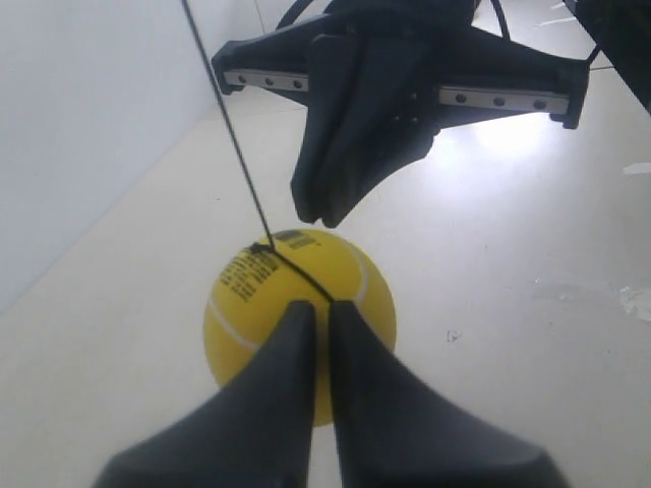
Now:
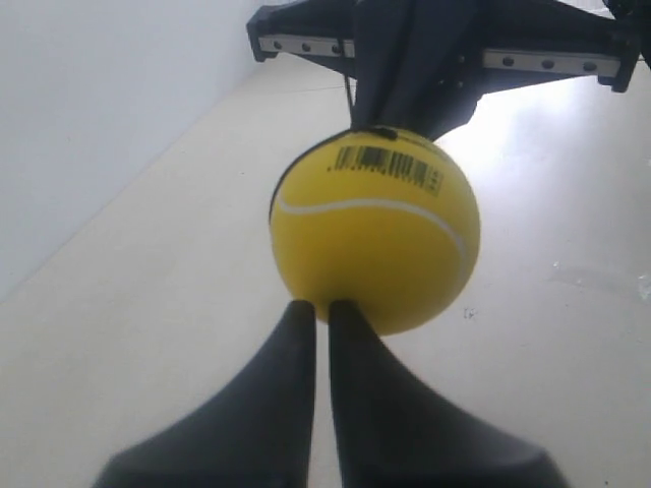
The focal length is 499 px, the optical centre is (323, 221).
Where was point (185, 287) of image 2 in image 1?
[159, 323]
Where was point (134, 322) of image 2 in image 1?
[106, 365]
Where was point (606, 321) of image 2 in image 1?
[592, 338]
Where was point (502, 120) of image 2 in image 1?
[477, 133]
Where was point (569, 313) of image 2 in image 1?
[553, 331]
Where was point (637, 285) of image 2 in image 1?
[620, 297]
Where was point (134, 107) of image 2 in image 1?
[103, 137]
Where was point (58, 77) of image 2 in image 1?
[20, 112]
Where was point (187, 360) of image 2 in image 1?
[161, 403]
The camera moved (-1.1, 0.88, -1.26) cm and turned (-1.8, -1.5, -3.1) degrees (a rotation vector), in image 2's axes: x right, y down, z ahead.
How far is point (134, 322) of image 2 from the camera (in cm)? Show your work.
Same point in image 1: (106, 365)
Lens distortion: small
With the camera's turn undone = (106, 365) rotated by (1.8, 1.5, 3.1) degrees = (116, 335)
Shift in x = 116 - 134 = -18 px
Pixels from centre = 116 - 323 = -207 px
Depth = (focal length * move right - pixels from centre * move ahead) / shift = (499 * (-1.1) - (-207) * (-1.26)) / (-18) = (-548.9 - 260.82) / (-18) = -809.72 / (-18) = 45.0 cm
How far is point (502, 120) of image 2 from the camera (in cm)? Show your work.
Same point in image 1: (477, 133)
Lens distortion: small
With the camera's turn undone = (477, 133) rotated by (1.8, 1.5, 3.1) degrees = (497, 125)
Shift in x = 497 - 502 = -5 px, too small to triangulate
Depth ≈ 63.9 cm
